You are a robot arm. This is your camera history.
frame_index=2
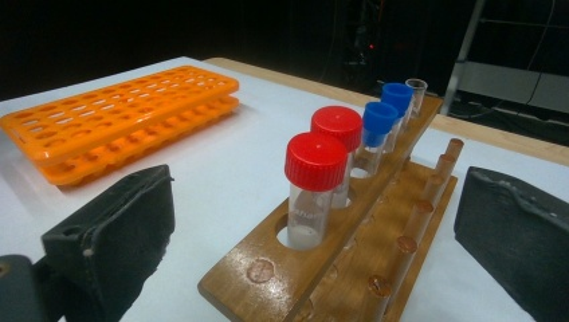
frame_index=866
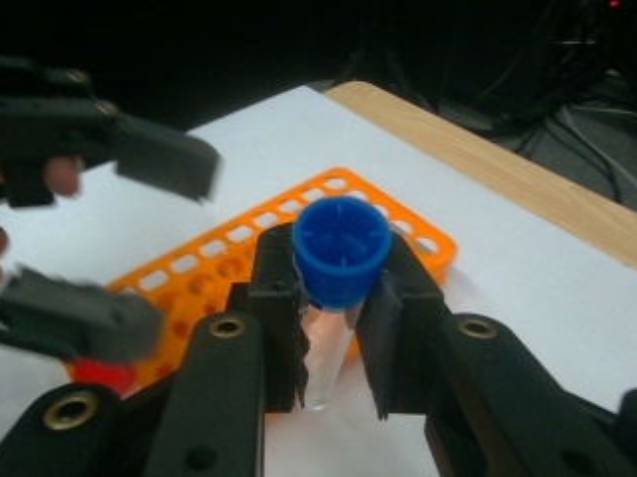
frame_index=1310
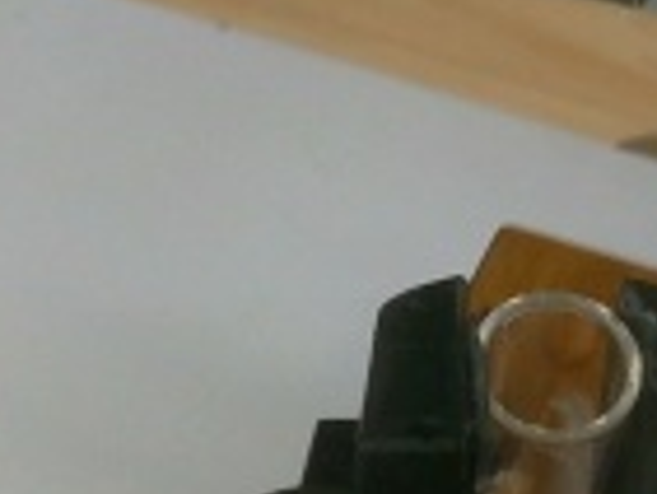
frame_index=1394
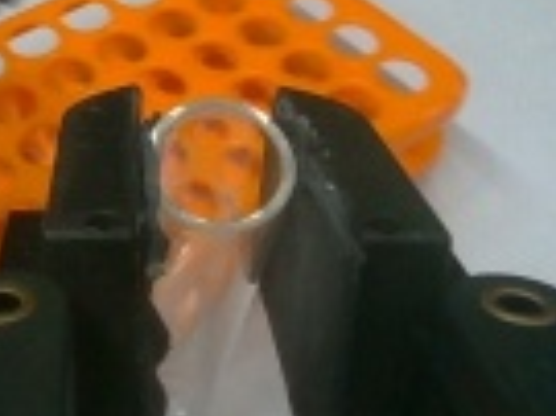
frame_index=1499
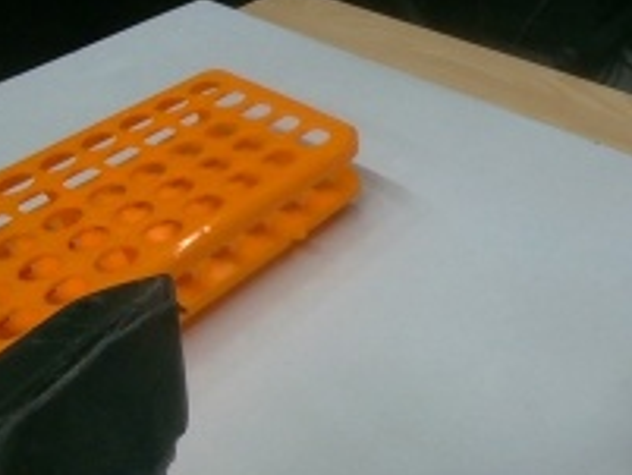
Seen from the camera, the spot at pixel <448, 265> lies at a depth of 13.2 in.
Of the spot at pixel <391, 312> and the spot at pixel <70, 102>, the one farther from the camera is the spot at pixel <70, 102>.
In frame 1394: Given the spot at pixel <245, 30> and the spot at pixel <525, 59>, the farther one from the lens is the spot at pixel <525, 59>.
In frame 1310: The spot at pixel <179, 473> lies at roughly 8.9 in from the camera.
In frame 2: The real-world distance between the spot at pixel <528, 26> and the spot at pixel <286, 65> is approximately 48.2 in.
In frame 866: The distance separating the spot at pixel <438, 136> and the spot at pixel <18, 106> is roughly 17.8 in.
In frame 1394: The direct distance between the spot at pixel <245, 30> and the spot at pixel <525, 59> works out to 5.2 in.
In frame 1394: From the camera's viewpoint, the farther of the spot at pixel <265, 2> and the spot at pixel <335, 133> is the spot at pixel <265, 2>.
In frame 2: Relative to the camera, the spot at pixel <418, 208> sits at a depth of 6.1 in.
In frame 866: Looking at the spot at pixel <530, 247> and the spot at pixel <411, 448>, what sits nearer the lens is the spot at pixel <411, 448>.
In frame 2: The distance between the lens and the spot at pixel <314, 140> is 4.0 in.
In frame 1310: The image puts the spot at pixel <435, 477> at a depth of 2.9 in.
